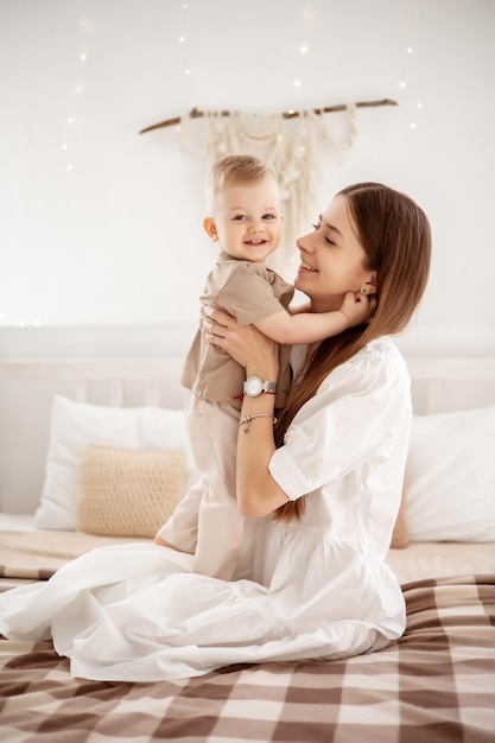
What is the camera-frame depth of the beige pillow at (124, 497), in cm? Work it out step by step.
Edge pixels: (77, 491), (184, 491)
Physical size across the line of sight ≈ 33.3 cm
Size in pixels = 184 - 77 = 107 px
Focal length ≈ 830 px
Depth = focal length × physical size / size in pixels = 830 × 33.3 / 107 = 258.3 cm
